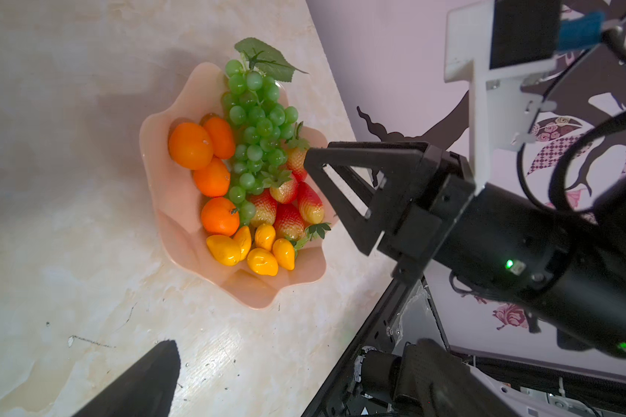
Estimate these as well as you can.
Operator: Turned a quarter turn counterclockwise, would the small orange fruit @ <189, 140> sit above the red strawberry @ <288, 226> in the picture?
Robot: No.
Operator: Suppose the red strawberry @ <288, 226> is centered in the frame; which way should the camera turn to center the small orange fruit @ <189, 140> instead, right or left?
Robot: Left.
